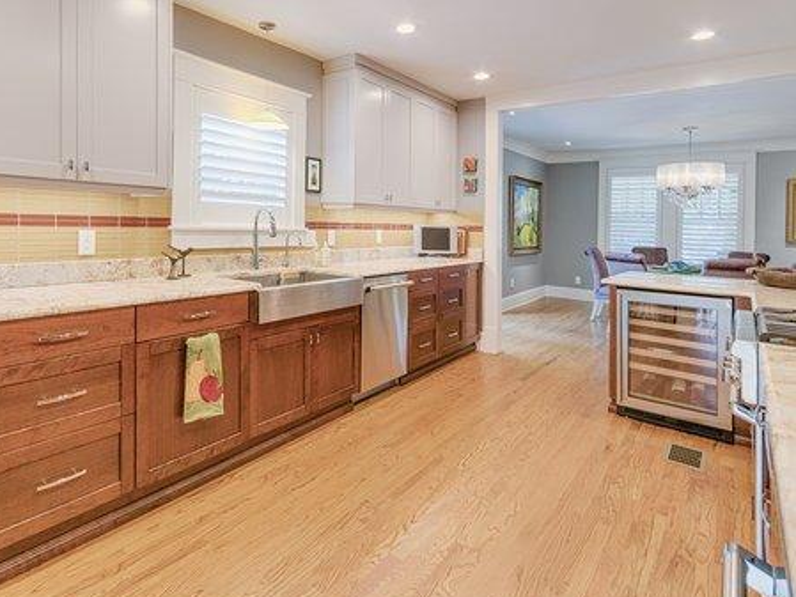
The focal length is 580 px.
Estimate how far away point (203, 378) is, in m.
2.58
